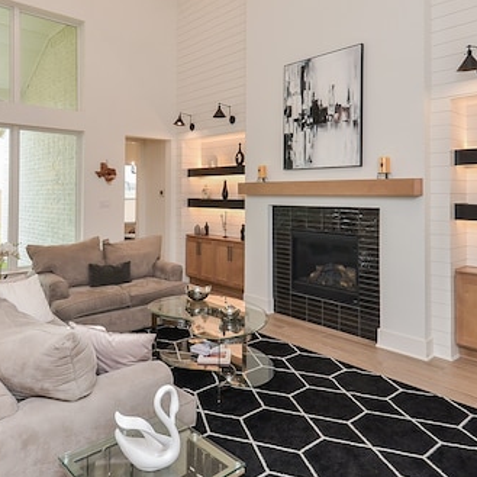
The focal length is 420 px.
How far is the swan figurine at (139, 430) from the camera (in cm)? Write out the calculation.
Opposite edges: (160, 386), (160, 470)
Physical size ≈ 30.7 cm
Size in pixels = 470 − 386 = 84 px
Depth = focal length × physical size / size in pixels = 420 × 30.7 / 84 = 153.5 cm
